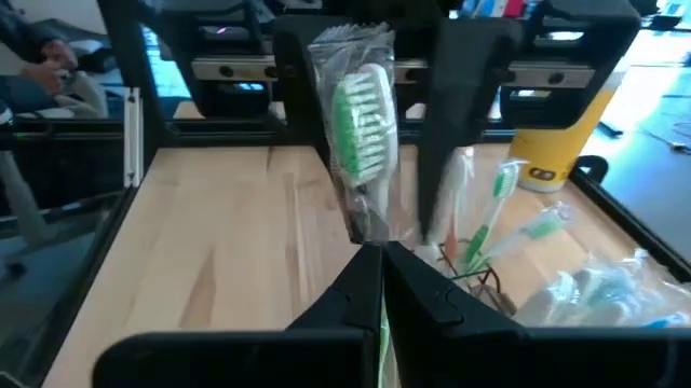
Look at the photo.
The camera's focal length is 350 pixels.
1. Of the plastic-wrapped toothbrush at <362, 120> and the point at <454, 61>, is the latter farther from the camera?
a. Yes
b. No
a
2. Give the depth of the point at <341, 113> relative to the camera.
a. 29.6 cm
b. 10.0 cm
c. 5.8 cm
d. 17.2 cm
b
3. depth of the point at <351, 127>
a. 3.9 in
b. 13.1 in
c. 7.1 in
a
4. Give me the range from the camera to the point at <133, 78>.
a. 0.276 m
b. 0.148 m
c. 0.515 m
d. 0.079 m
c
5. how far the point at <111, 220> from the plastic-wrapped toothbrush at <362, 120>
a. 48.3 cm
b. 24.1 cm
a
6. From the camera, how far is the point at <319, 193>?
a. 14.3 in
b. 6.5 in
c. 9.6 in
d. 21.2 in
d
